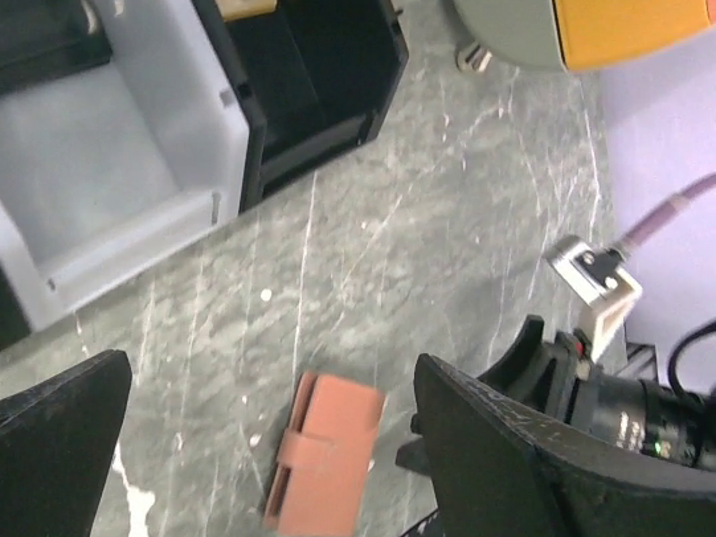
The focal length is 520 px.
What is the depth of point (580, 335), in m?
0.306
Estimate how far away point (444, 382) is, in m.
0.123
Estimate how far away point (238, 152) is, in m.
0.246
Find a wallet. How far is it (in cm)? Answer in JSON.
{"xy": [335, 418], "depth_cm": 34.3}
